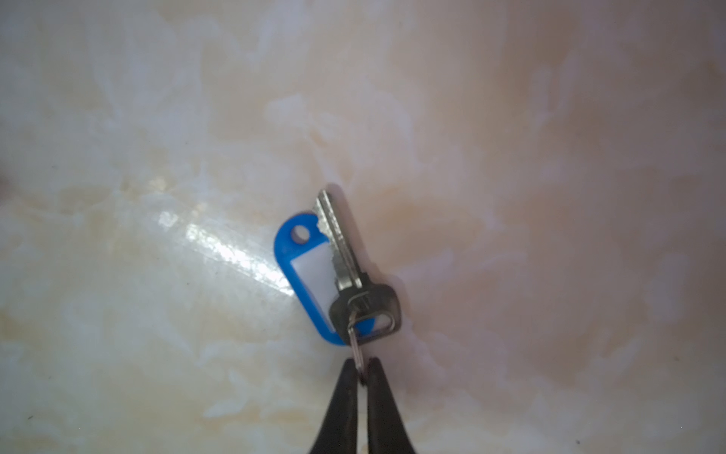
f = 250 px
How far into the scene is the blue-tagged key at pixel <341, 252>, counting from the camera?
84mm

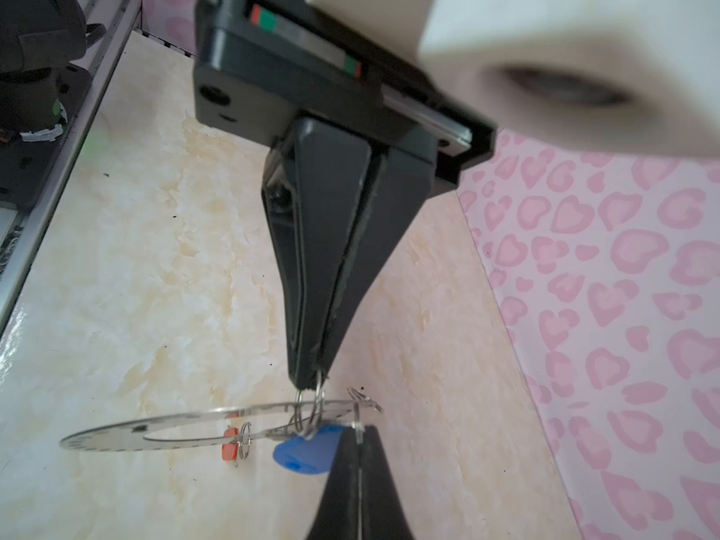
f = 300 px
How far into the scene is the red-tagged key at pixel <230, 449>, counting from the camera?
277mm

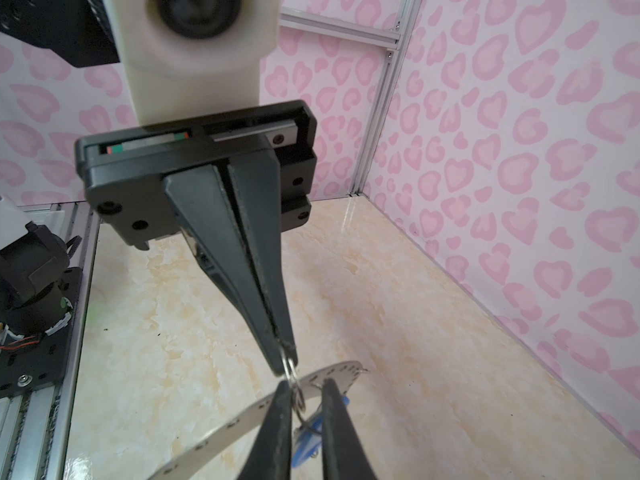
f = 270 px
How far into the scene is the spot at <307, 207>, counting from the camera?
161mm

